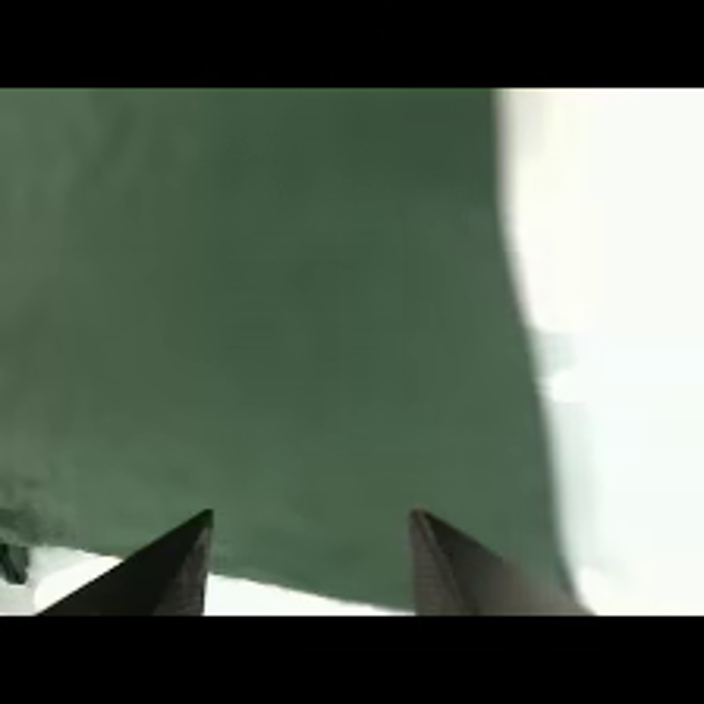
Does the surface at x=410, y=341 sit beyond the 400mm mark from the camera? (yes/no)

No.

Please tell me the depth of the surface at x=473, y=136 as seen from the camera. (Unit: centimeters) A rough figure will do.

Roughly 23cm.

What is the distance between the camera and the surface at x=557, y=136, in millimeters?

214mm, roughly.

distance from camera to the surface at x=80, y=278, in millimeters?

Estimated at 376mm.

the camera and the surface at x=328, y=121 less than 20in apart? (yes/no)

Yes.

